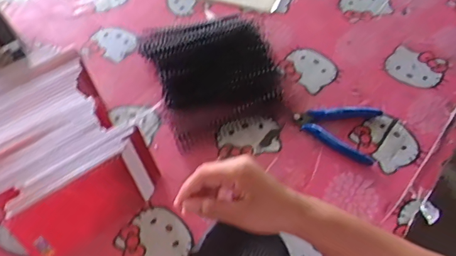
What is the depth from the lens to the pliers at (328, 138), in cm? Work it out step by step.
Edge pixels: (294, 114), (373, 162)
Real size across the line of sight ≈ 11.9 cm
Size in pixels = √((373 − 294)² + (162 − 114)²) = 92 px
Focal length ≈ 440 px
Depth = focal length × real size / size in pixels = 440 × 11.9 / 92 = 56.9 cm
